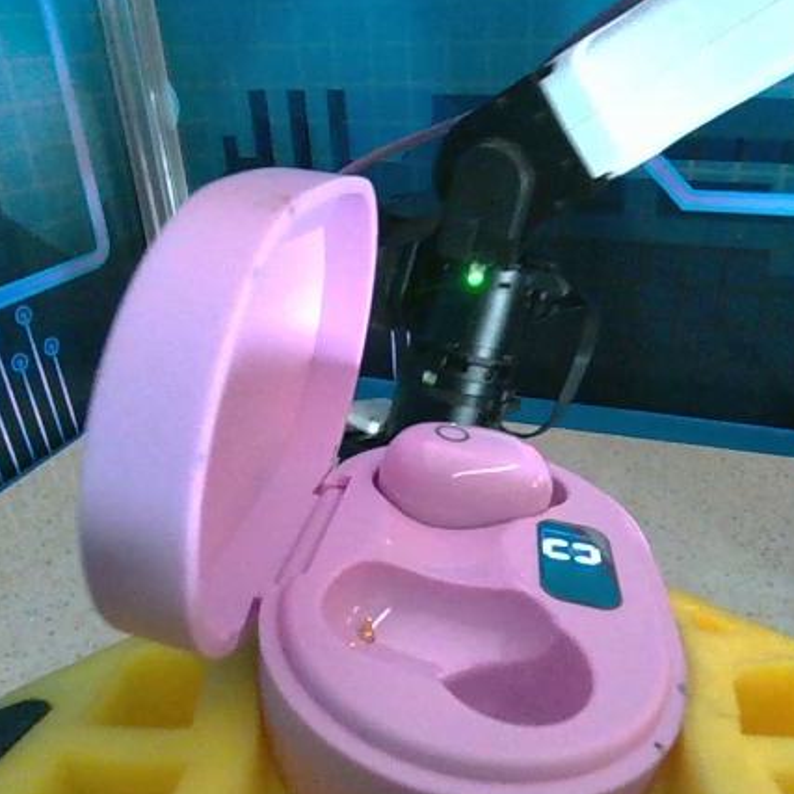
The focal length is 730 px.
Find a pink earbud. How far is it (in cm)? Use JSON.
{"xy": [454, 478], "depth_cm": 8.9}
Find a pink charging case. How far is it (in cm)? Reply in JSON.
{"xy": [458, 605], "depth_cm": 7.5}
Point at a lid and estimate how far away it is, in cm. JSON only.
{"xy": [190, 339], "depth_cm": 6.0}
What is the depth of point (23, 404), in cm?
66.1
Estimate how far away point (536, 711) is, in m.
0.068
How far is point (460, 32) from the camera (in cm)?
63.3
